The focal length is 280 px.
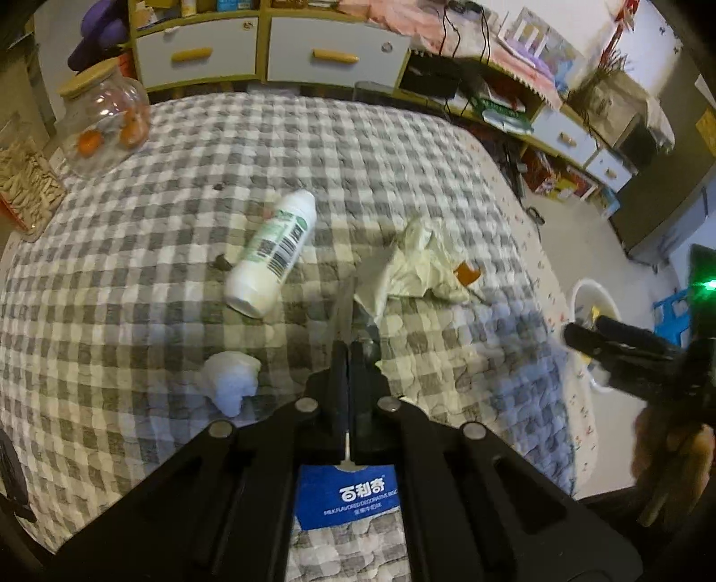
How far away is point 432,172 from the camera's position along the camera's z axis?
0.308 meters

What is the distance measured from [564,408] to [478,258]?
0.194m

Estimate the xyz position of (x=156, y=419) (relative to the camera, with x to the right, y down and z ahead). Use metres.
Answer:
(-0.128, 0.093, 0.136)

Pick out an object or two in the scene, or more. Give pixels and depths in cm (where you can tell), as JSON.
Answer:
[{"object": "glass jar", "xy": [105, 118]}, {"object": "bed", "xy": [403, 147], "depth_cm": 32.0}, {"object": "blue packet", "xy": [347, 497], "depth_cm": 12.6}, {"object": "white plastic bottle", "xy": [271, 253], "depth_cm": 17.7}, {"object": "crumpled pale wrapper", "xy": [421, 264]}, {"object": "crumpled white tissue", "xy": [233, 381], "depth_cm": 14.7}]

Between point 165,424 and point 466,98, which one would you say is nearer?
point 165,424

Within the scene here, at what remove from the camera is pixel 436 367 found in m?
0.200

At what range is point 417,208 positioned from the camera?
0.273 meters

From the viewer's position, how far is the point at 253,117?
292mm

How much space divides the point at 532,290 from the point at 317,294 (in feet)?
0.773

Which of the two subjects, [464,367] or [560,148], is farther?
[560,148]

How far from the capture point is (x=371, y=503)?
4.98 inches

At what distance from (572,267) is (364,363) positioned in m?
1.101

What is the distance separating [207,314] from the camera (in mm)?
179

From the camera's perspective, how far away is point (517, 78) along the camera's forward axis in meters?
0.557

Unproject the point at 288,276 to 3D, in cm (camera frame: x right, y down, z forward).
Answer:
(-4.5, -0.4, 21.1)

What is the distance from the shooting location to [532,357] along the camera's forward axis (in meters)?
0.219

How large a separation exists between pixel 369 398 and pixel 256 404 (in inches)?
4.39

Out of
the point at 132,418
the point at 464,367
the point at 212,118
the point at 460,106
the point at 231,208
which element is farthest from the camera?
the point at 460,106
